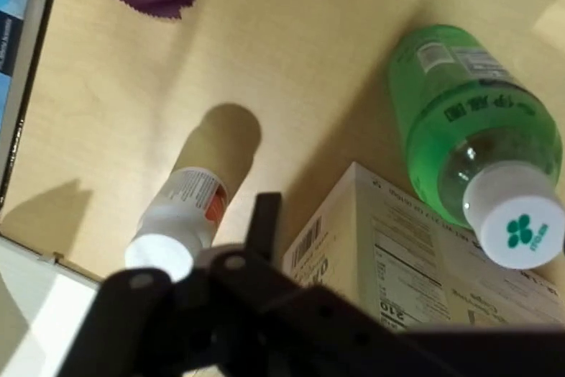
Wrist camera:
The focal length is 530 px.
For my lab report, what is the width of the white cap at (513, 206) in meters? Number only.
0.03
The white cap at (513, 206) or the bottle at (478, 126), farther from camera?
bottle
